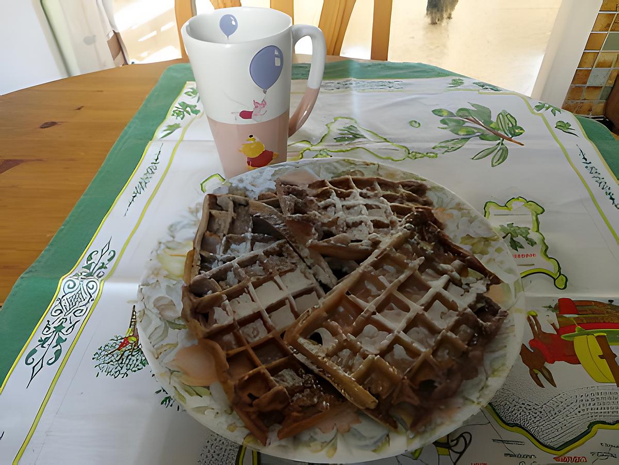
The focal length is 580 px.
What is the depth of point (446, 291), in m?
0.375
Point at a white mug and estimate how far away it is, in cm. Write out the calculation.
Location: (250, 81)
Edge pixels: (243, 6), (259, 166)
Span in the image = sqrt((259 - 243)^2 + (166 - 6)^2) = 161 px
Actual span ≈ 12.7 cm
Depth = focal length * actual span / span in the image = 580 * 12.7 / 161 = 45.8 cm
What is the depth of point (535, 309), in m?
0.419
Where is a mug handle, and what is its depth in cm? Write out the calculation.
Location: (312, 76)
Edge pixels: (295, 132), (315, 27)
Span in the image = sqrt((315 - 295)^2 + (132 - 27)^2) = 107 px
Actual span ≈ 9.2 cm
Depth = focal length * actual span / span in the image = 580 * 9.2 / 107 = 49.9 cm
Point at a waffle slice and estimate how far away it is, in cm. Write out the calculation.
Location: (403, 324)
Edge pixels: (336, 387), (473, 257)
Span in the image = sqrt((473 - 336)^2 + (387 - 257)^2) = 189 px
Actual span ≈ 11.9 cm
Depth = focal length * actual span / span in the image = 580 * 11.9 / 189 = 36.5 cm
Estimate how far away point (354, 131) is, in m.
0.583
